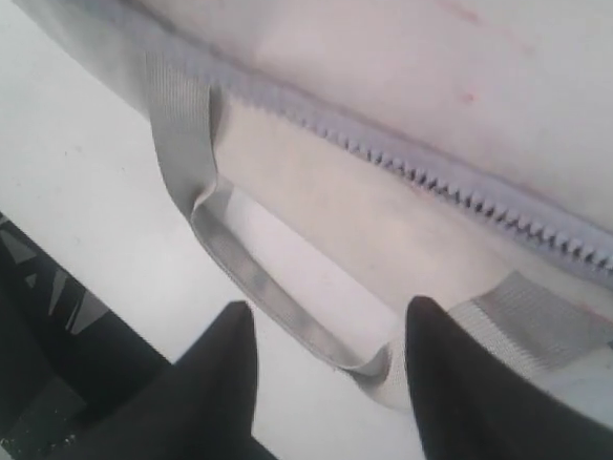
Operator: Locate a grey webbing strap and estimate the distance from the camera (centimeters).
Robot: (244, 269), 31 cm
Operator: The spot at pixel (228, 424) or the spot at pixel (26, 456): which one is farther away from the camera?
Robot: The spot at pixel (26, 456) is the more distant one.
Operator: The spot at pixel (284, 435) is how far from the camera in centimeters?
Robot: Approximately 31 cm.
